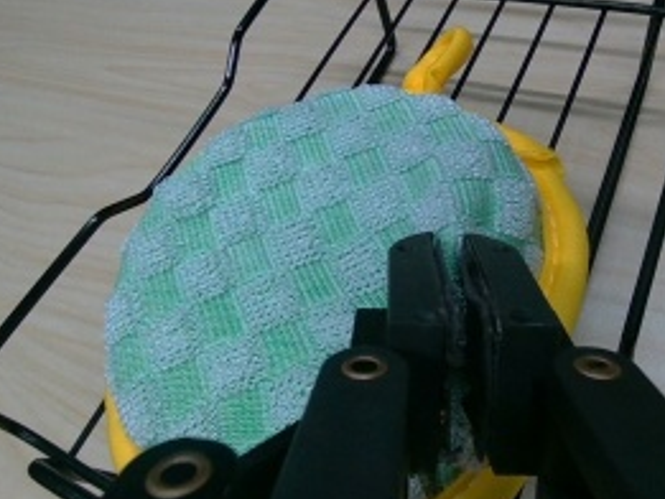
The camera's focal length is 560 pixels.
(1) how much deeper in the frame is point (x=225, y=215) than point (x=207, y=383)
(Unit: cm) No need to be exact.
Solution: About 3 cm
(2) Find the depth of point (x=105, y=67). (Unit: cm) No need to be exact.
Solution: About 31 cm
(3) Is the distance from the camera to point (x=278, y=120) greater than the distance to point (x=248, y=375)? (yes/no)
Solution: Yes
